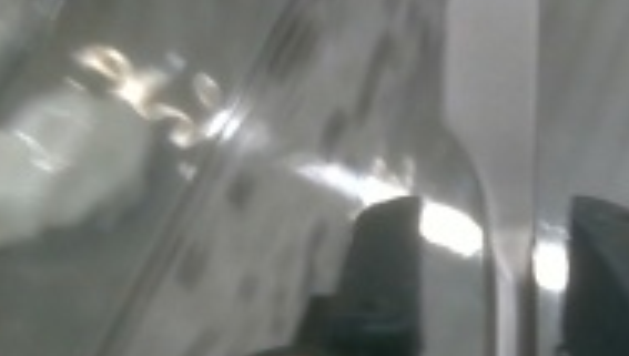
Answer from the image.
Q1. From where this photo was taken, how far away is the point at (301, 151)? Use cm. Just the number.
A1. 19.9

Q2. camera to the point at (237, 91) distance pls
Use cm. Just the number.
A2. 20.7

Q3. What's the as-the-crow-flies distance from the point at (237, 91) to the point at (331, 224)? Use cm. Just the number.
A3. 4.7

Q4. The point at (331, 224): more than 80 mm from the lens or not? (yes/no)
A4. yes

